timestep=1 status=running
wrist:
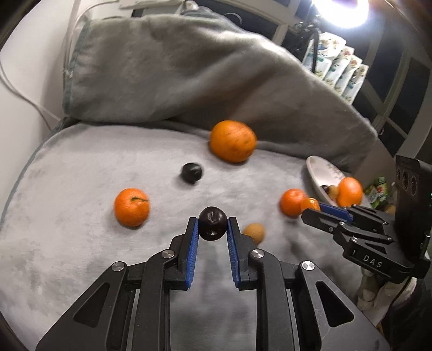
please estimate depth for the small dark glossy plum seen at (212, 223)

Depth: 10.8 centimetres.

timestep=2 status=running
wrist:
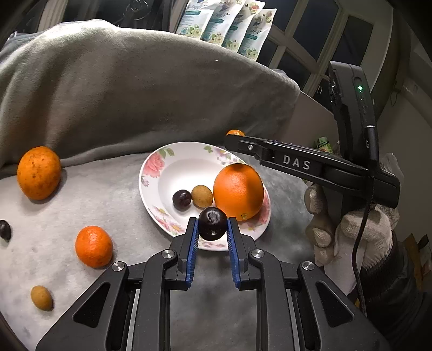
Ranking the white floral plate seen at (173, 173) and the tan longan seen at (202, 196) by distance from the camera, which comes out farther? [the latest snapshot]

The white floral plate is deeper.

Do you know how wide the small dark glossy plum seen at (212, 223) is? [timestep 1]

Roughly 2.1 centimetres.

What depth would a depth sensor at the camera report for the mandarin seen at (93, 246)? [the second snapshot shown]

Looks like 10.8 centimetres.

